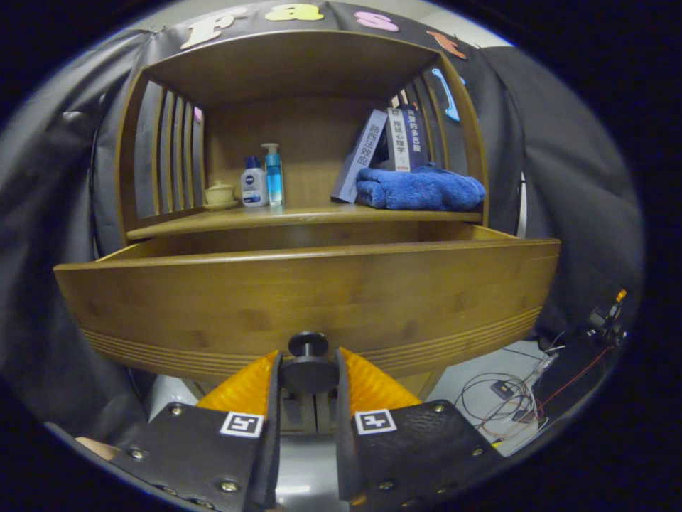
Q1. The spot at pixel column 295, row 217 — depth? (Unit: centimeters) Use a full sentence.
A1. The z-distance from the camera to the spot at pixel column 295, row 217 is 26.9 cm.

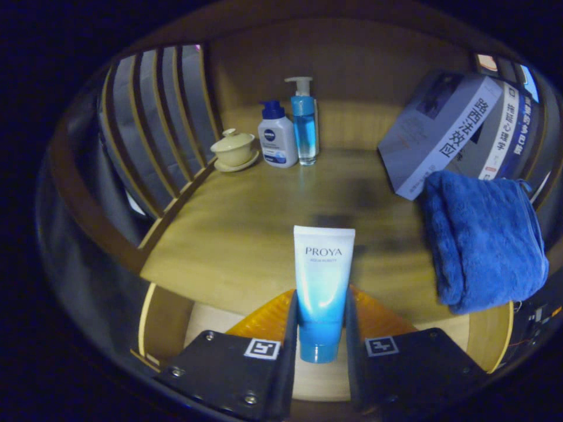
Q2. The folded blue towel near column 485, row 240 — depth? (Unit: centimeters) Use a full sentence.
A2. The z-distance from the camera to the folded blue towel near column 485, row 240 is 9.3 cm.

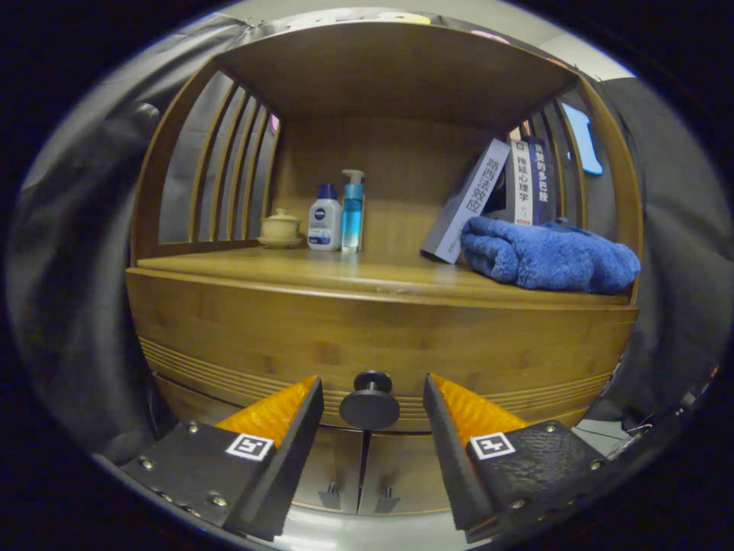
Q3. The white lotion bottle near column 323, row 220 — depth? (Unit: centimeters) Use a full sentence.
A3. The z-distance from the camera to the white lotion bottle near column 323, row 220 is 43.8 cm.

